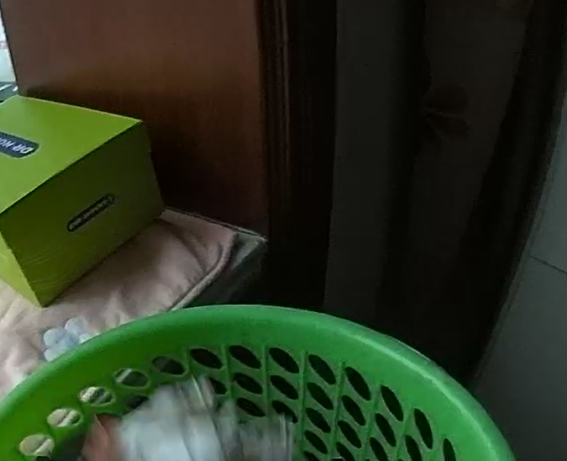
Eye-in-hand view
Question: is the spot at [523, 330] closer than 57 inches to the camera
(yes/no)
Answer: Yes.

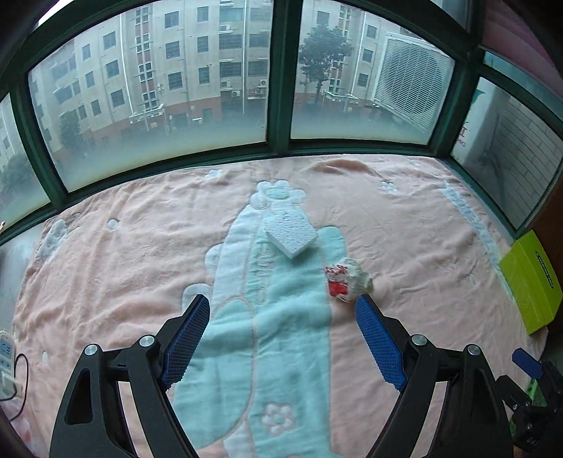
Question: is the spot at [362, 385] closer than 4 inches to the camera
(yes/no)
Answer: No.

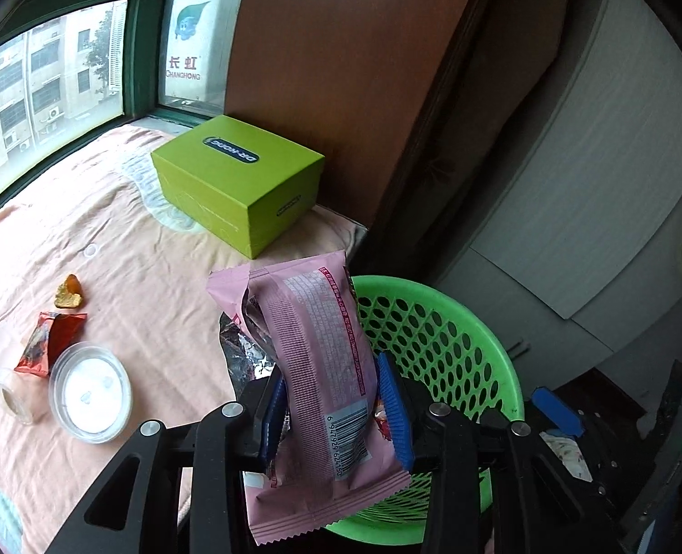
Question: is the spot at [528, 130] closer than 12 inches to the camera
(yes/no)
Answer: No.

